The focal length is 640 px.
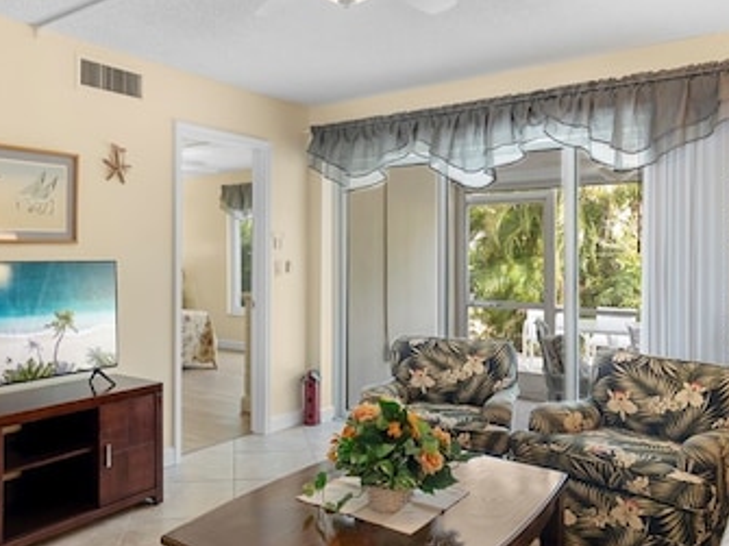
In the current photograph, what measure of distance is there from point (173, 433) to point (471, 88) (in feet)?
9.95

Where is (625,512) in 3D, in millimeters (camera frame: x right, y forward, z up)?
(1070, 2840, -990)

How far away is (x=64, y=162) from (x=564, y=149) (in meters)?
3.01

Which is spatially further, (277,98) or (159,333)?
(277,98)

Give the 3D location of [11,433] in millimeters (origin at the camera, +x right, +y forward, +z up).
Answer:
(-1772, 3101, -806)

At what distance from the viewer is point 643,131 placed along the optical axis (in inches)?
146

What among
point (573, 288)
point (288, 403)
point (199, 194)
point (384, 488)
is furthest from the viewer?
point (199, 194)

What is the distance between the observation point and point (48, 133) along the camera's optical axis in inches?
131

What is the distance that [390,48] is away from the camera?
3.72 m

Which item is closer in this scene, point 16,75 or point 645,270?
point 16,75

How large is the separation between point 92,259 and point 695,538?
3.13 m

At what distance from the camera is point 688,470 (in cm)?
274

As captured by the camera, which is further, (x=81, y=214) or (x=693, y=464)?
(x=81, y=214)

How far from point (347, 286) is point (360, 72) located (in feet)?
5.98

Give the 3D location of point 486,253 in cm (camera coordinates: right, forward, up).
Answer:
(83, 460, 14)

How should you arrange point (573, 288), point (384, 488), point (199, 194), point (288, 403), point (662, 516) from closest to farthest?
point (384, 488), point (662, 516), point (573, 288), point (288, 403), point (199, 194)

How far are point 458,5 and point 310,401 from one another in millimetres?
3193

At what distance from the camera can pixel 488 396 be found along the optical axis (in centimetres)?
379

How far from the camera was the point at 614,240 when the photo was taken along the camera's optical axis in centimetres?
406

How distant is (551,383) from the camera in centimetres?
433

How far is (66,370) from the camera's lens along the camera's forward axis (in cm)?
314

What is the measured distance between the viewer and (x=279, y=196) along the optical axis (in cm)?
495

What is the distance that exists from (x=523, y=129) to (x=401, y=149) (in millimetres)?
889
